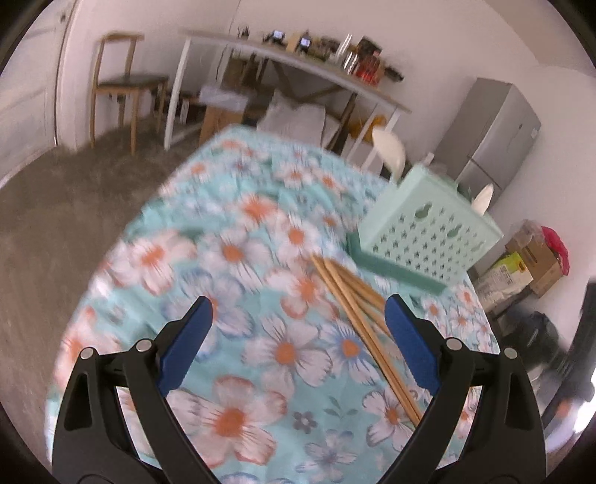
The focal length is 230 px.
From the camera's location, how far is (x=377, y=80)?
1.475 metres

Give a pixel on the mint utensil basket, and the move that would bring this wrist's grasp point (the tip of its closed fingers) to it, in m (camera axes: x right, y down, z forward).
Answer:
(421, 227), offset (0.137, -0.045, 0.102)

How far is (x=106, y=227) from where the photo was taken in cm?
64.6

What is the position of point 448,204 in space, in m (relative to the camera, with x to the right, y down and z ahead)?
(0.159, -0.035, 0.206)

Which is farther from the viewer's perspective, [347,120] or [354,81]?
[347,120]

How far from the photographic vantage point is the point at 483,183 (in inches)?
60.41

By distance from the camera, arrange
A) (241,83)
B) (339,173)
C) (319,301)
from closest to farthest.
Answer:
(319,301) → (339,173) → (241,83)

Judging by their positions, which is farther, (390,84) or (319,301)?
(390,84)

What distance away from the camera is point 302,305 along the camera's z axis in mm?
192

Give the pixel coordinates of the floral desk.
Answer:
(242, 261)

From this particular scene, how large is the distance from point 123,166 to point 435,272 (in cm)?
132.7

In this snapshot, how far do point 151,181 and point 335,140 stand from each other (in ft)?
4.242

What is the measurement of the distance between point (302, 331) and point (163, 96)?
5.174 ft

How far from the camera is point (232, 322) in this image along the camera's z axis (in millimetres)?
154

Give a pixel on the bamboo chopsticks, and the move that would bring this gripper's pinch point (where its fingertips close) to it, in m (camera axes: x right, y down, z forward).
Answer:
(358, 317), offset (0.055, 0.041, 0.071)

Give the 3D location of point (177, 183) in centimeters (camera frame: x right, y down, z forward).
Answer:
(-15.4, -6.7, 25.4)

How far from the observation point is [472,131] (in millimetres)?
1446

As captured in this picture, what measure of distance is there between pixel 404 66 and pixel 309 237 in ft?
7.470

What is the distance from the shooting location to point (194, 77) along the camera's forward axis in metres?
1.561

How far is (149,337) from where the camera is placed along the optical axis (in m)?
0.119
